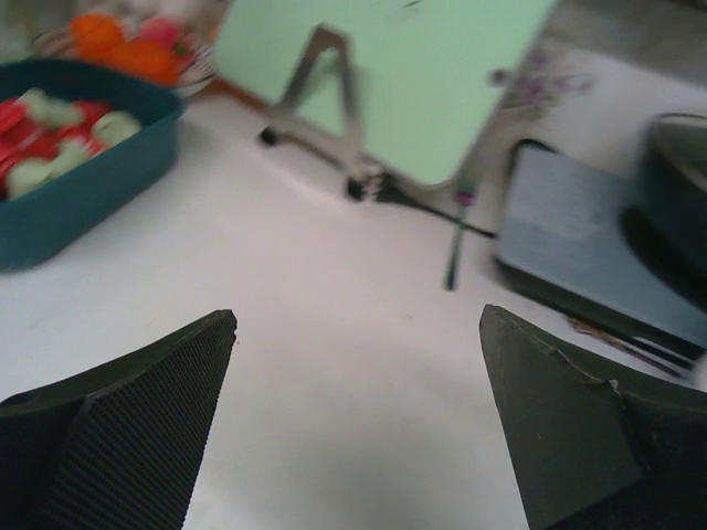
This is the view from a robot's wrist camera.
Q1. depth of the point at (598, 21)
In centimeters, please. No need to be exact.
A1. Around 48 centimeters.

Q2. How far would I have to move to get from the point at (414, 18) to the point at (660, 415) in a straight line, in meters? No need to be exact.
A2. Around 0.44 meters.

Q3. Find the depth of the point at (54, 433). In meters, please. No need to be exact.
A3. Around 0.06 meters.

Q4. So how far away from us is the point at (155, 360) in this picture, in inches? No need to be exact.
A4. Around 4 inches.

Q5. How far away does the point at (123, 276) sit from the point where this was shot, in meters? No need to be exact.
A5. Around 0.32 meters.

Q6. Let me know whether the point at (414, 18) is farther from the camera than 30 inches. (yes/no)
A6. No.

